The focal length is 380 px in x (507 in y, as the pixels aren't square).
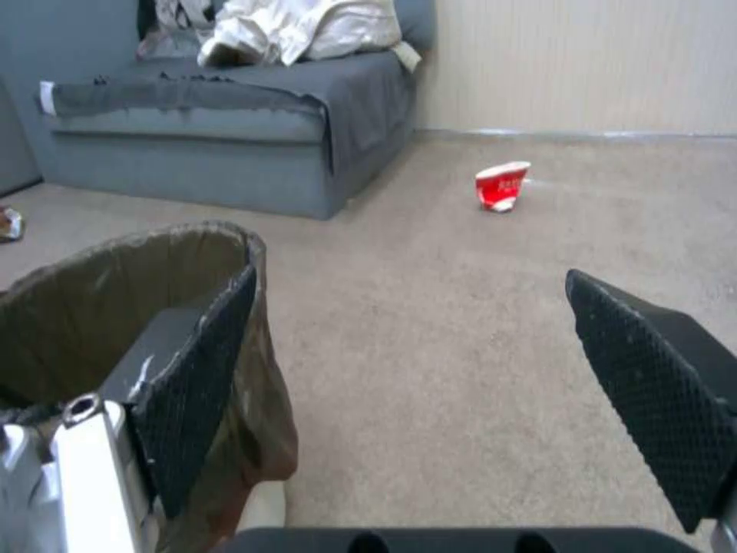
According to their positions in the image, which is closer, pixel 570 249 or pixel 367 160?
pixel 570 249

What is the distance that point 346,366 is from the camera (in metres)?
0.631

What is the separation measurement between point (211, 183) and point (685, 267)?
122.4cm

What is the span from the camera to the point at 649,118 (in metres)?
1.306

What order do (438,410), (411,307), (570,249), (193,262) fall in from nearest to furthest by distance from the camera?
1. (193,262)
2. (438,410)
3. (411,307)
4. (570,249)

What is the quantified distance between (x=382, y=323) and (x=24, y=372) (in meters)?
0.499

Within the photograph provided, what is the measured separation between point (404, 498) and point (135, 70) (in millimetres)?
1502

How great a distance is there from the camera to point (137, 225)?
118.3 centimetres

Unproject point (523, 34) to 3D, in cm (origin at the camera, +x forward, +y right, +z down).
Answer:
(135.4, 55.9, -67.8)

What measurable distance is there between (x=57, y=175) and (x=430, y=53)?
157.3 centimetres

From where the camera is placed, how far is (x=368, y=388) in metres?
0.590

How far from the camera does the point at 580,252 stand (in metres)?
0.818

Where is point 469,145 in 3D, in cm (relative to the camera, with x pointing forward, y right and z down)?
(143.2, 38.3, -39.5)

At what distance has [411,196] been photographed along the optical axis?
3.697 ft

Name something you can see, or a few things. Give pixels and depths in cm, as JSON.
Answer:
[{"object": "trash can", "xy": [92, 306], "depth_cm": 40.3}]

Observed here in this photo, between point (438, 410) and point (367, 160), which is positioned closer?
point (438, 410)

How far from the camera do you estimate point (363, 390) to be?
588 millimetres

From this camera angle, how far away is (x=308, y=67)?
1086 millimetres
